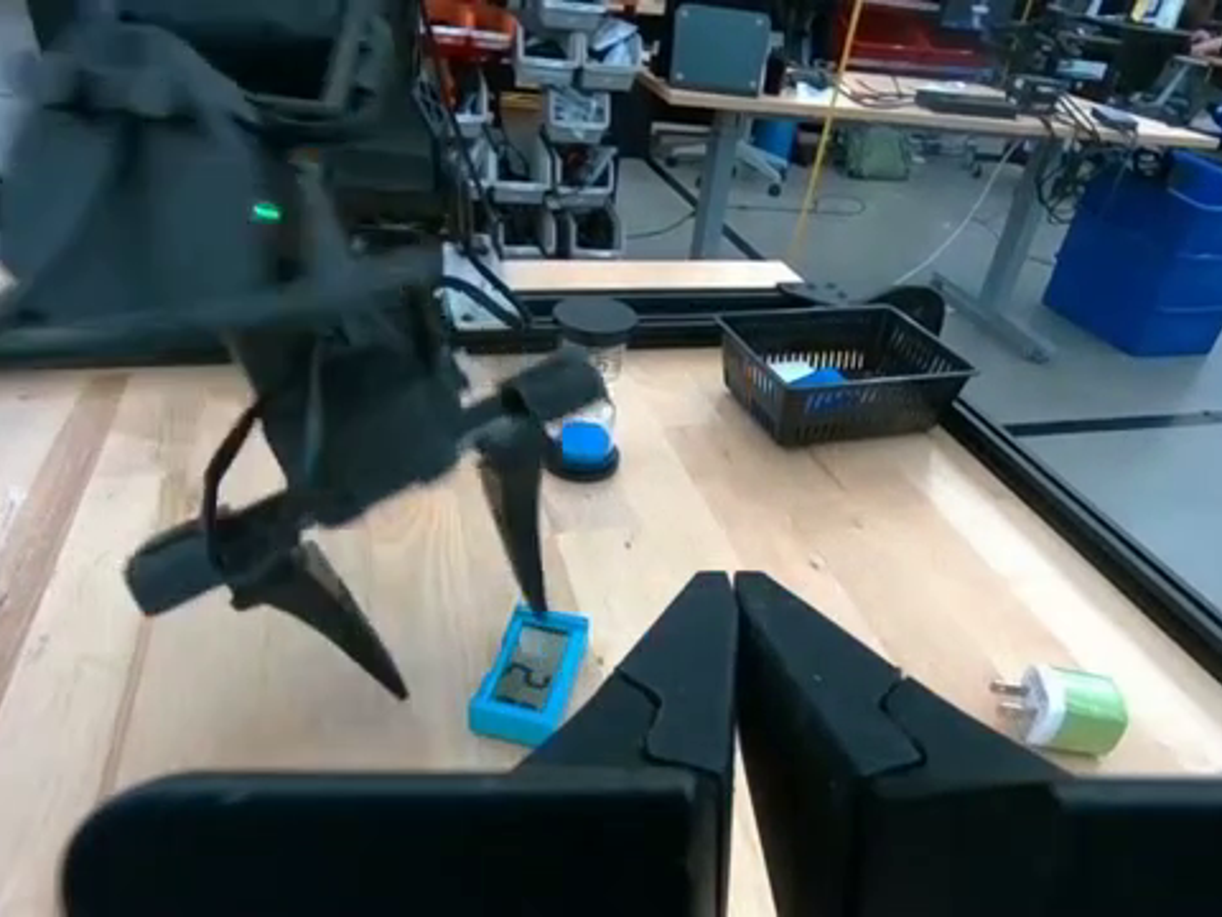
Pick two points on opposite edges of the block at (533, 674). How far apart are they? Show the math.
Real span: about 3.6 cm
Edge pixels: (495, 661), (574, 690)
Span in pixels = sqrt((574 - 495)^2 + (690 - 661)^2) = 84 px
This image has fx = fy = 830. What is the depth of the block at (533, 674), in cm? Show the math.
Distance from the camera = focal length * real span / span in pixels = 830 * 3.6 / 84 = 35.6 cm
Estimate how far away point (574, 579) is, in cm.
41.7
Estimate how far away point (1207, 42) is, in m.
4.695
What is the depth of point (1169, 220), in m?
2.720
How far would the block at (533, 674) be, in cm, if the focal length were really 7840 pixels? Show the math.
Distance from the camera = focal length * real span / span in pixels = 7840 * 3.6 / 84 = 336.0 cm
